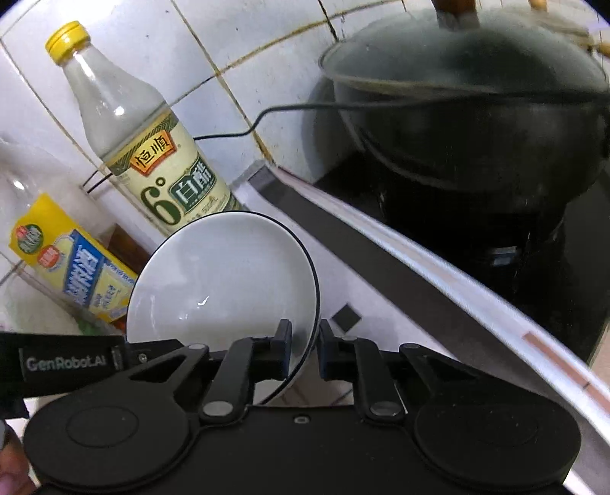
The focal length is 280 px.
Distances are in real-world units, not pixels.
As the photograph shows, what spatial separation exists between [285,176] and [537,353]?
0.28 meters

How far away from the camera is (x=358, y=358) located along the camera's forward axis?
83mm

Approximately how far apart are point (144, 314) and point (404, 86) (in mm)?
204

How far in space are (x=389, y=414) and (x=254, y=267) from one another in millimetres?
119

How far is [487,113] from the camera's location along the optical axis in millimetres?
110

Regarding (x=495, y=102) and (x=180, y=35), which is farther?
(x=180, y=35)

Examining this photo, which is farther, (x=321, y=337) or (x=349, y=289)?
(x=349, y=289)

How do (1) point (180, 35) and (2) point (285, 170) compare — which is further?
(2) point (285, 170)

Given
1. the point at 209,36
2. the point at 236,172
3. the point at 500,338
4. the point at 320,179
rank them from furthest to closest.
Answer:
the point at 320,179 > the point at 236,172 > the point at 209,36 > the point at 500,338

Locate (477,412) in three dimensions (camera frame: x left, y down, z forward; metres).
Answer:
(-0.040, 0.034, 0.049)

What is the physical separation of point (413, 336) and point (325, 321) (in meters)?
0.06

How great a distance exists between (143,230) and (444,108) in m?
0.29

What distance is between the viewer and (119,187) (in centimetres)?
23.2

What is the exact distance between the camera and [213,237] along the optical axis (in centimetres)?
15.9

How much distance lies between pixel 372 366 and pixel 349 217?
0.17m

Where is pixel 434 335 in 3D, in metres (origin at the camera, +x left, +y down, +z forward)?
(-0.077, 0.042, 0.149)

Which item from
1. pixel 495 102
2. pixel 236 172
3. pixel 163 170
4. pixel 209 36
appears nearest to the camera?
pixel 495 102

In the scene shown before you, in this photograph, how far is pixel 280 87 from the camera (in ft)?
0.89

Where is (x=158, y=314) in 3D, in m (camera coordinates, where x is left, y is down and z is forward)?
(0.089, 0.031, 0.157)

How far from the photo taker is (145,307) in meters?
0.15

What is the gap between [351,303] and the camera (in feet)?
0.60

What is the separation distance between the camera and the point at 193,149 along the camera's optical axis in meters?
0.18

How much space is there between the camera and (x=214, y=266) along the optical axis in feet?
0.54
